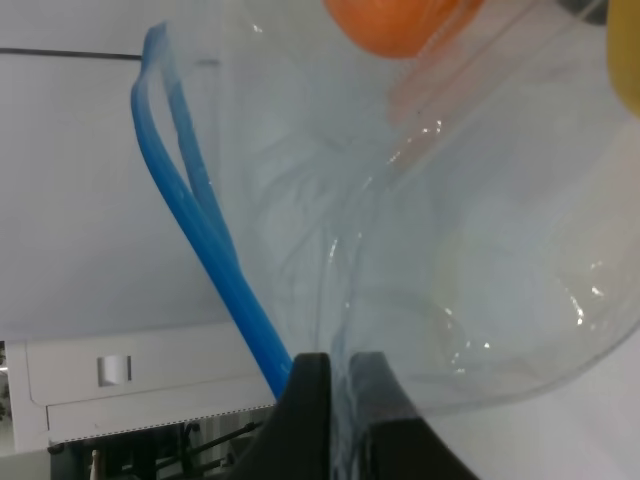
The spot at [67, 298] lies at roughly 0.89 m from the camera.
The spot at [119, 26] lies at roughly 0.63 m from the camera.
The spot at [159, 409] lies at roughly 1.20 m from the camera.
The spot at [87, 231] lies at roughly 0.81 m from the camera.
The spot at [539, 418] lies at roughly 0.31 m from the camera.
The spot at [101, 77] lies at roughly 0.66 m from the camera.
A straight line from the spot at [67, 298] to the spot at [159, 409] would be 0.40 m long.
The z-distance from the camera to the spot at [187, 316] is 1.00 m.
